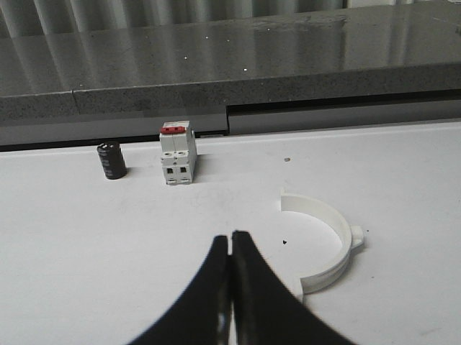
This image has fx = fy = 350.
> For alignment with the gripper, which side of the frame should the black cylinder near column 109, row 151 be shifted toward?
[a] right
[b] left
a
> Which 3D move takes the black cylinder near column 109, row 151 to the white breaker near column 178, row 158, stated as camera left/right, up/down and forward/back distances?
[a] left 9.5 centimetres, down 1.0 centimetres, back 2.5 centimetres
[b] right 9.5 centimetres, down 1.0 centimetres, back 2.5 centimetres
b
